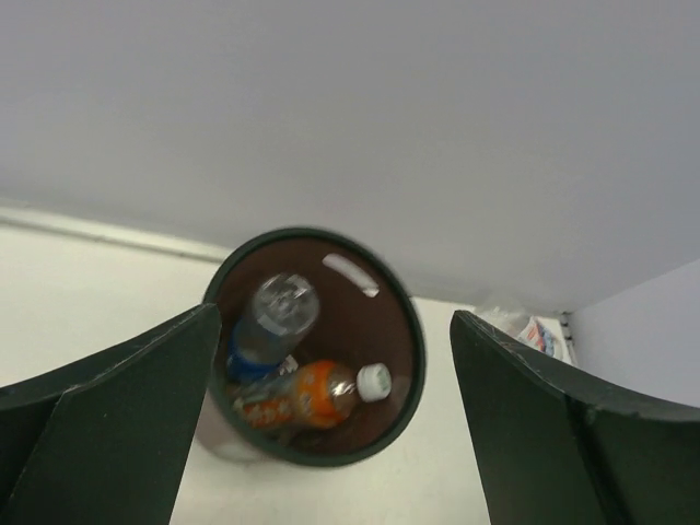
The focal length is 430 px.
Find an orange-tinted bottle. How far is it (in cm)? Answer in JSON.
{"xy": [317, 396], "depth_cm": 37.8}
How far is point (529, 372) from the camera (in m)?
0.090
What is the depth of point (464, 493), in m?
0.606
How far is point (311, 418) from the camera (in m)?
0.378
